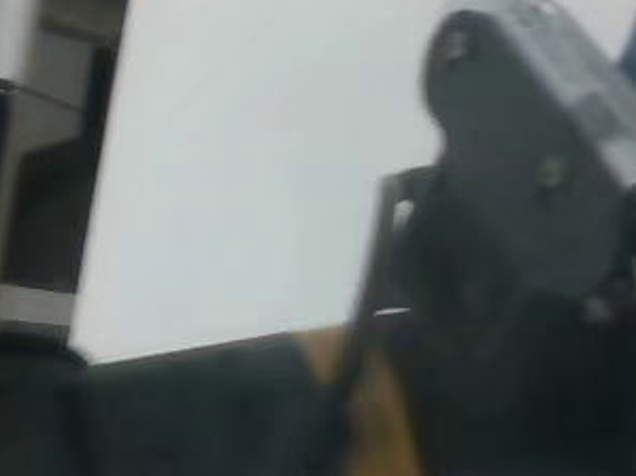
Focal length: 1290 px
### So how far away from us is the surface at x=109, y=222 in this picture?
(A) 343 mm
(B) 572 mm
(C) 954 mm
C

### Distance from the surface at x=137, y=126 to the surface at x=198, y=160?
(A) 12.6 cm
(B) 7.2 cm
A

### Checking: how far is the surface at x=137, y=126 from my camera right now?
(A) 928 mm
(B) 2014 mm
A

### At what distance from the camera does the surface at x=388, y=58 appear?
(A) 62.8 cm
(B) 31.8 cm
A

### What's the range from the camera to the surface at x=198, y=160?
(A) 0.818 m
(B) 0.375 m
A

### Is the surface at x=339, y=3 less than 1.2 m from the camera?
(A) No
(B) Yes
B

